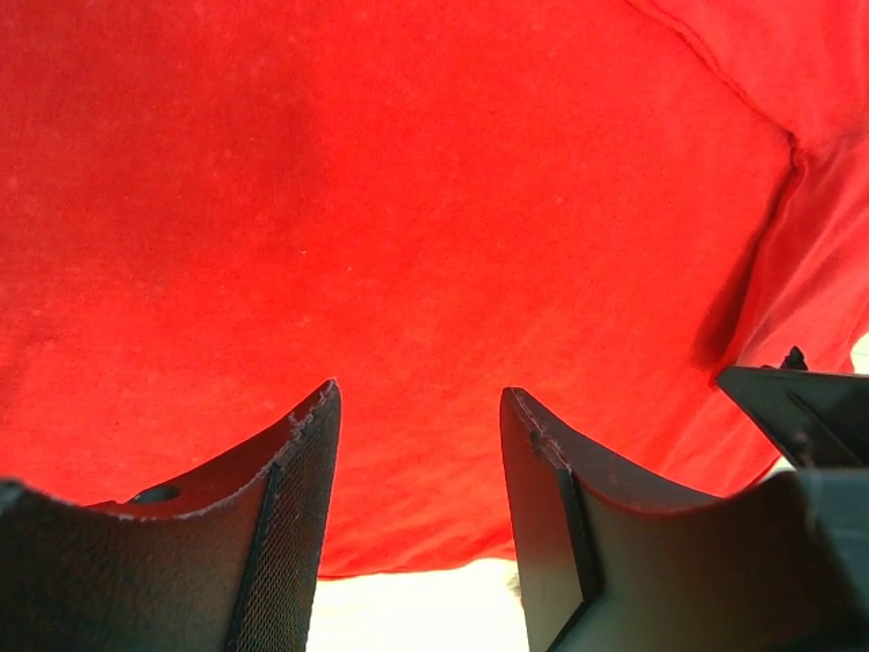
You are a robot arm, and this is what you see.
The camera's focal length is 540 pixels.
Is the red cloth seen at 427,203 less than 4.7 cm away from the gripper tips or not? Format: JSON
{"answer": false}
